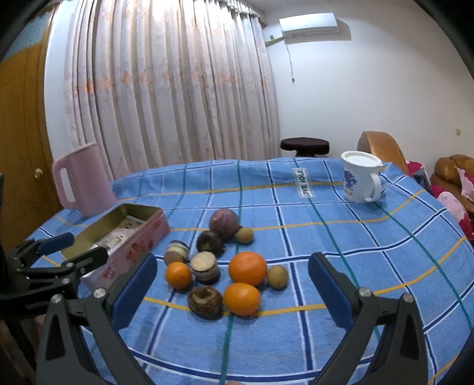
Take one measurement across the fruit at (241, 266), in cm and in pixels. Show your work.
Physical size ~ 4.6 cm
Edges: (228, 264), (267, 272)
Size in pixels = sqrt((267 - 228)**2 + (272 - 264)**2) = 40 px
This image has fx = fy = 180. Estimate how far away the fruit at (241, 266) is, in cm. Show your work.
Distance = focal length * physical size / size in pixels = 180 * 4.6 / 40 = 20.7 cm
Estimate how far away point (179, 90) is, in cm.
120.3
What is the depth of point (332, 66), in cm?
161.7
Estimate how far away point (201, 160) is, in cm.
153.9
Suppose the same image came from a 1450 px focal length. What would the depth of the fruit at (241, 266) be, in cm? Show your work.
Distance = focal length * physical size / size in pixels = 1450 * 4.6 / 40 = 166.7 cm
